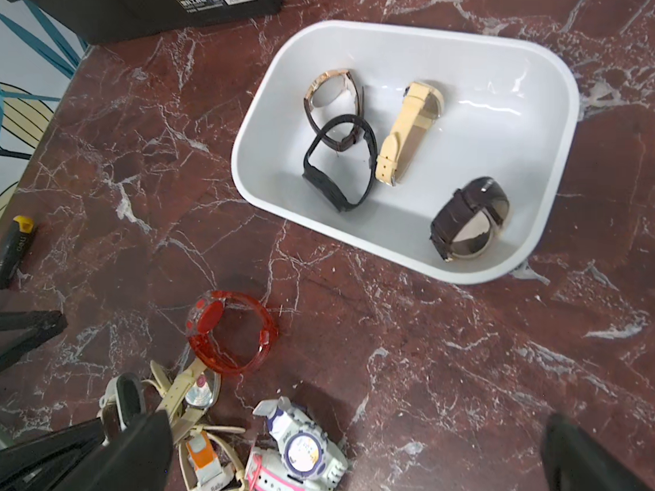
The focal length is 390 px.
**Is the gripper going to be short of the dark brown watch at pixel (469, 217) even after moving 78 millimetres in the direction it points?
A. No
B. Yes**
B.

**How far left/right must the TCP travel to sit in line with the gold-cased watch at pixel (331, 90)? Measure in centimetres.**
left by 1.8 centimetres

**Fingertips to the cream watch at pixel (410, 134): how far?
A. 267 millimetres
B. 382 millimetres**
A.

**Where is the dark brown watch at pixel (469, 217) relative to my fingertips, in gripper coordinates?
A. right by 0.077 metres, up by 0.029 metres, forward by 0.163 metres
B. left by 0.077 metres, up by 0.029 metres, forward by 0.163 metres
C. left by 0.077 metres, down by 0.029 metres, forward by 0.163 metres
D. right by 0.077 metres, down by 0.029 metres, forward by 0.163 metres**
D.

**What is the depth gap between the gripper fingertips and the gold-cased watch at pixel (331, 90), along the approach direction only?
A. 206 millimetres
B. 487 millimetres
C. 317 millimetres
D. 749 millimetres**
C.

